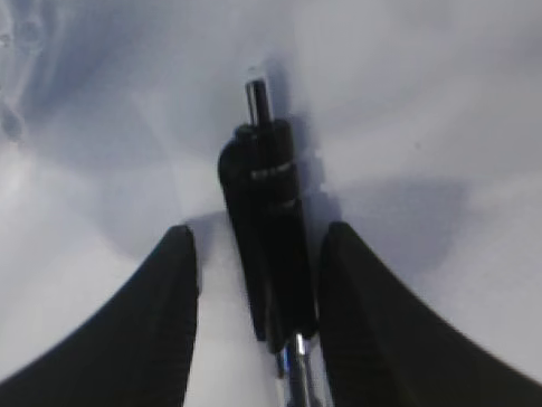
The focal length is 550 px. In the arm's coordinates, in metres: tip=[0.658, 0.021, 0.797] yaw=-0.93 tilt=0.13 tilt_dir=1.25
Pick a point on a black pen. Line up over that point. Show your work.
Black pen: at (268, 204)
Where the gripper would land: (254, 240)
Offset right in the picture: about 0.003 m
Offset up in the picture: about 0.013 m
Picture right, in the arm's axes = (cos(yaw), sin(yaw)) = (cos(-0.93), sin(-0.93)) = (0.598, -0.802)
Picture up, in the arm's axes = (-sin(yaw), cos(yaw)) = (0.802, 0.598)
Move = offset right * picture right + offset up * picture up = 0.003 * (0.598, -0.802) + 0.013 * (0.802, 0.598) = (0.012, 0.005) m
Target = tip + move = (0.658, 0.021) + (0.012, 0.005) = (0.670, 0.026) m
Length of the move = sqrt(0.012^2 + 0.005^2) = 0.013 m
Lined up before the move (within 0.02 m)? 0.013 < 0.02, so yes
